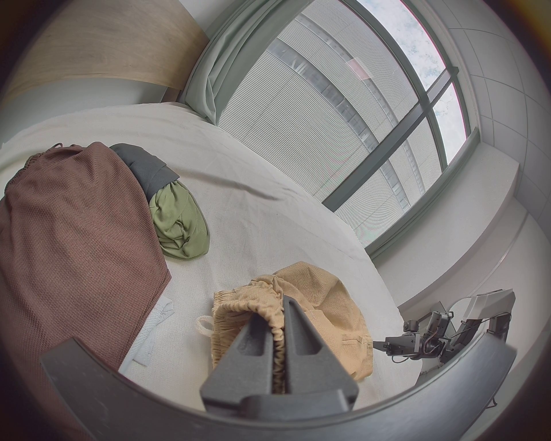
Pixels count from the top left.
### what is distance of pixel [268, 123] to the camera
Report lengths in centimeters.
The camera sees pixel [268, 123] at a depth of 100.2 cm.

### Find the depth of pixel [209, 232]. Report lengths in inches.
The camera sees pixel [209, 232] at a depth of 9.7 in.

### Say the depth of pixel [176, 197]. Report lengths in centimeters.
Pixel [176, 197] sits 21.9 cm from the camera.

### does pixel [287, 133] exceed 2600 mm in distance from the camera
No

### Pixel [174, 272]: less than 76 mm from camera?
No

